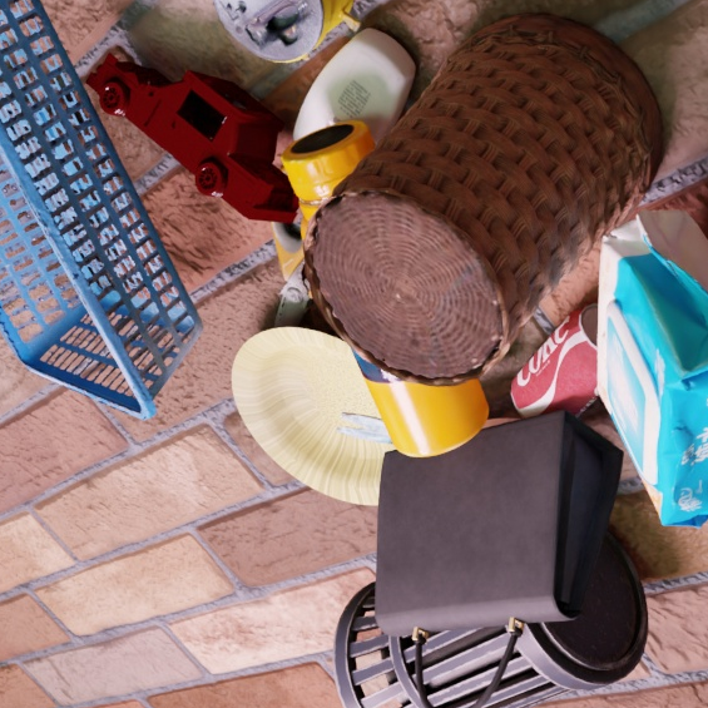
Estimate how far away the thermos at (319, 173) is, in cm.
78.6
